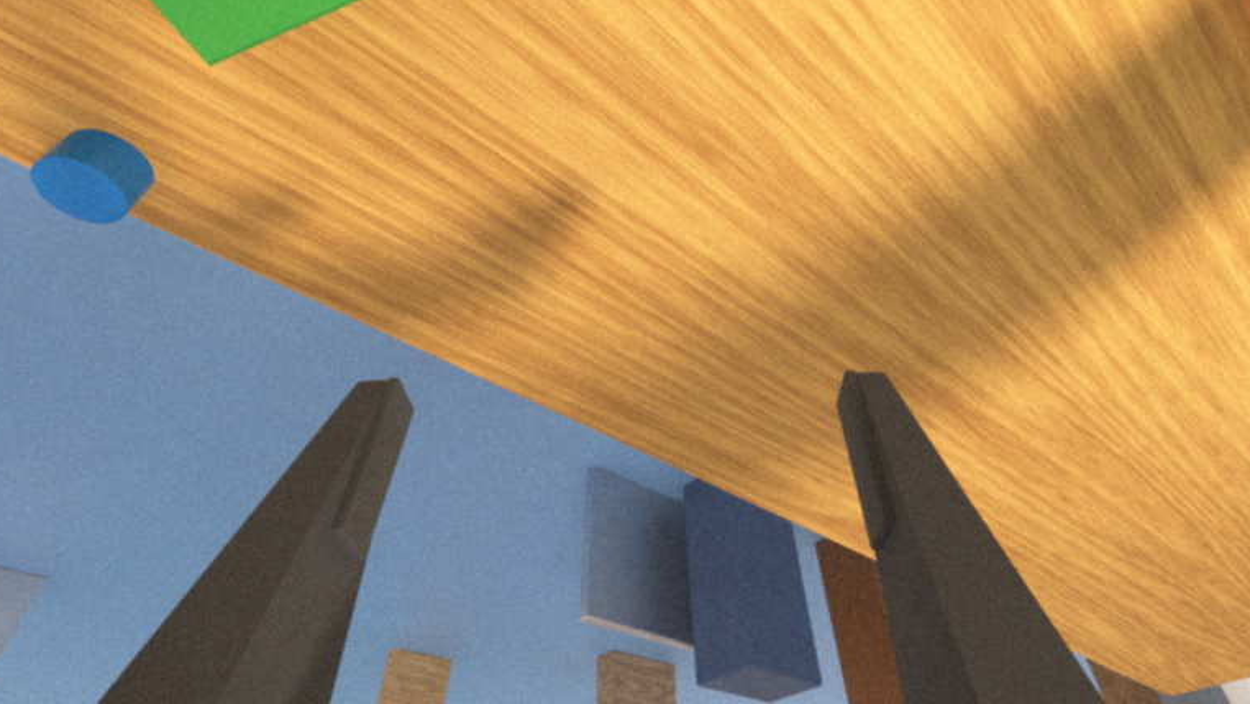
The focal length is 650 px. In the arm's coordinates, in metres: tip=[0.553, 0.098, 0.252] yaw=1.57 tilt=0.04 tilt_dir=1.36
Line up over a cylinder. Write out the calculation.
Cylinder: at (92, 176)
Where the gripper would land: (626, 56)
Offset right in the picture ≈ -0.207 m
Offset up in the picture ≈ -0.031 m
Picture right, in the arm's axes = (cos(yaw), sin(yaw)) = (cos(1.57), sin(1.57)) = (0.001, 1.000)
Picture up, in the arm's axes = (-sin(yaw), cos(yaw)) = (-1.000, 0.001)
Move = offset right × picture right + offset up × picture up = -0.207 × (0.001, 1.000) + (-0.031) × (-1.000, 0.001) = (0.031, -0.207) m
New position = tip + move = (0.553, 0.098) + (0.031, -0.207) = (0.584, -0.109) m
Length of the move = √(0.031² + (-0.207)²) = 0.209 m
Lined up before the move (within 0.02 m)? 0.209 ≥ 0.02, so no
